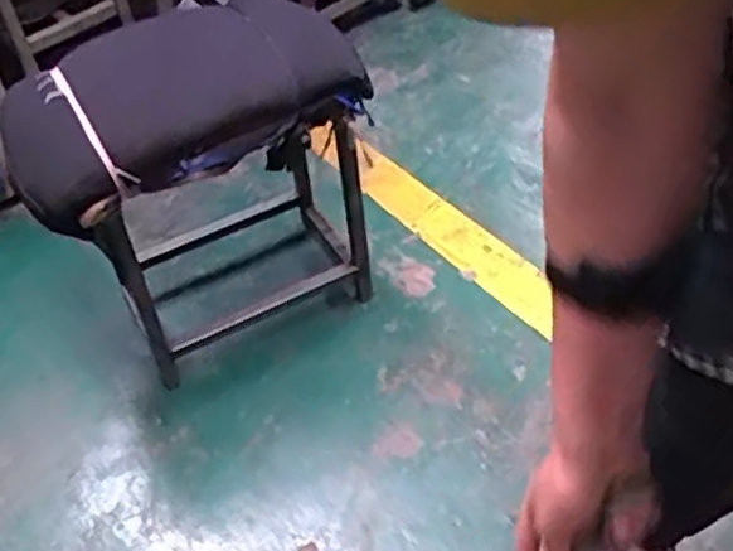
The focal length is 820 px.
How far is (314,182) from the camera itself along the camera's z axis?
1.644 meters

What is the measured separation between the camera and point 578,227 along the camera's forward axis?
0.472 metres

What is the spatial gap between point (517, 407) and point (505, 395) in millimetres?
30

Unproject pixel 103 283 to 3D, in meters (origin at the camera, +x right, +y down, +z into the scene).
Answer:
(-0.532, 0.015, 1.644)

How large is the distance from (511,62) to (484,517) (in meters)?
1.208

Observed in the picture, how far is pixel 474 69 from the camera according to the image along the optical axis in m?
2.028

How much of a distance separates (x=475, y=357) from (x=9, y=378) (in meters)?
0.856

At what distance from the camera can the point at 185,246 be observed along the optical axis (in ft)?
5.304

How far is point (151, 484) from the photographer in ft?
4.332

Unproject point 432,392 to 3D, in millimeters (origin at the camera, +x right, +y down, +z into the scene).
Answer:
(112, 199, 1393)

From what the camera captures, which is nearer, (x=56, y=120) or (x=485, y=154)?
(x=56, y=120)

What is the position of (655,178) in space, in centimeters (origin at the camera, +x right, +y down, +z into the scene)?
(15.7, -5.3, 44.7)

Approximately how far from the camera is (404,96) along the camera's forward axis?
77.65 inches

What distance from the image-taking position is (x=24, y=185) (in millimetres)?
1109

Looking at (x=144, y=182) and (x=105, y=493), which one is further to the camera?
(x=105, y=493)

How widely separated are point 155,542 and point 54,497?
19.9cm

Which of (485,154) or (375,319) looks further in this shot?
(485,154)

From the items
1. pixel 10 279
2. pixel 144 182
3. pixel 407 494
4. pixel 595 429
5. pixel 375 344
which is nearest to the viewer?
pixel 595 429

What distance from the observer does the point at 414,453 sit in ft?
4.299

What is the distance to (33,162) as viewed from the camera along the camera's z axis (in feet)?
3.626

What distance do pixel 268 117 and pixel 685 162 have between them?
79.5 centimetres

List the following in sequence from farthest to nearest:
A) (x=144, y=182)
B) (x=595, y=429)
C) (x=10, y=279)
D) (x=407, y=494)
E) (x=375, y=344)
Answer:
(x=10, y=279), (x=375, y=344), (x=407, y=494), (x=144, y=182), (x=595, y=429)

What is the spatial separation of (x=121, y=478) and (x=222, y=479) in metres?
0.168
